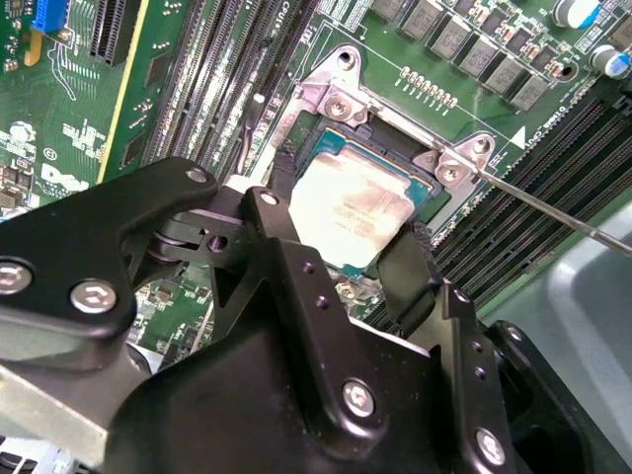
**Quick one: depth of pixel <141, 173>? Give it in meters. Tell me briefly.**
It's about 0.095 meters away.

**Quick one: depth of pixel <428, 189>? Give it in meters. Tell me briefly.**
It's about 0.145 meters away.

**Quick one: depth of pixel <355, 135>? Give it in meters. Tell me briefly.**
It's about 0.136 meters away.

